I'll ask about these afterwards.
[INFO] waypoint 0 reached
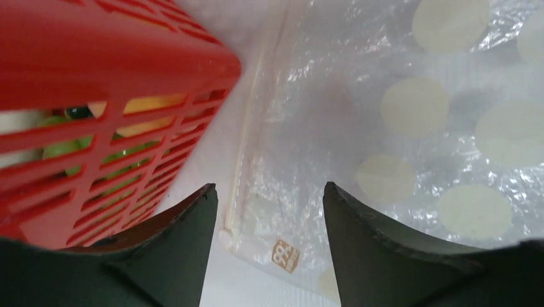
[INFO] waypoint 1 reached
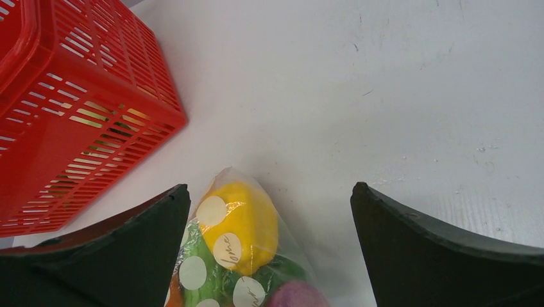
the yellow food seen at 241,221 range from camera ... 25.8 cm
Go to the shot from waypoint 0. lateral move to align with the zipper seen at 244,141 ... left by 1.7 cm
